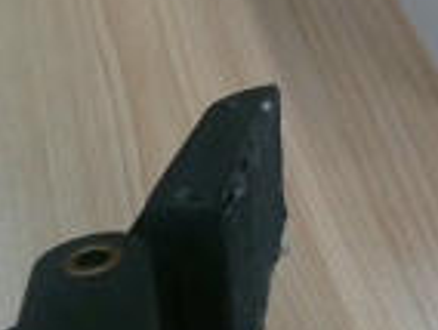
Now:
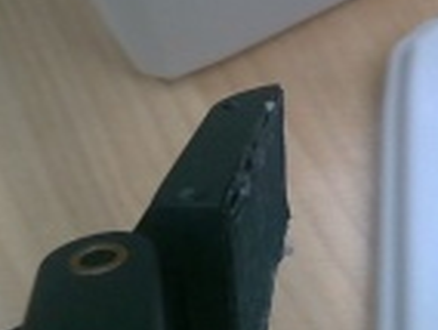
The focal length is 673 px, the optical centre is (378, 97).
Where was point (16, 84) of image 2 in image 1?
[334, 105]
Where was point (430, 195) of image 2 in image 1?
out of view
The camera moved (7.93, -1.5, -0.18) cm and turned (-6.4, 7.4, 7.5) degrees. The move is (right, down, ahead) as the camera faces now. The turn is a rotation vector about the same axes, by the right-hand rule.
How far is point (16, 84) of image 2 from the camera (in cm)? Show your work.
Same point in image 1: (334, 105)
Lens distortion: small
Corrected for the turn = (334, 105) rotated by (6.4, -7.4, -7.5) degrees = (242, 41)
Parallax in x = 242 - 16 = 226 px
Pixels from centre = 242 - 378 = -136 px
Depth = (focal length × move right - pixels from centre × move ahead) / parallax = (673 × 7.93 - (-136) × (-0.18)) / 226 = (5336.89 - 24.48) / 226 = 5312.41 / 226 = 23.5 cm
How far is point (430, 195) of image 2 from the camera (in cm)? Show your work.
Same point in image 1: out of view, so can't triangulate
Estimated depth ≈ 19.9 cm
